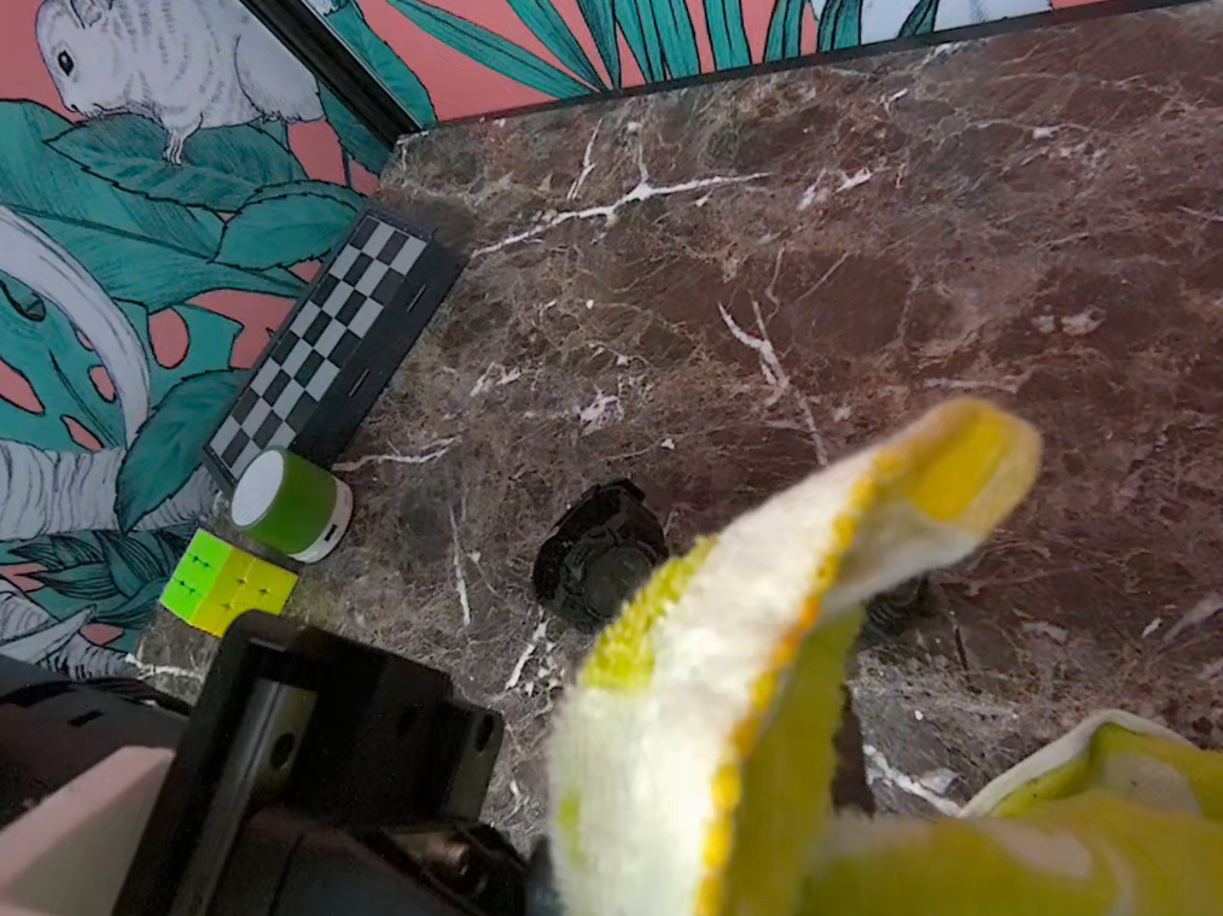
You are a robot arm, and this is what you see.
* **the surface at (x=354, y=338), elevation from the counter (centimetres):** 3.6
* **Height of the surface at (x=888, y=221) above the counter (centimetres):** 0.0
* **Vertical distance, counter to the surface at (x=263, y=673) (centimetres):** 25.4
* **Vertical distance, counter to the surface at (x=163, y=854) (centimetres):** 25.8
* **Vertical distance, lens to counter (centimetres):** 33.3
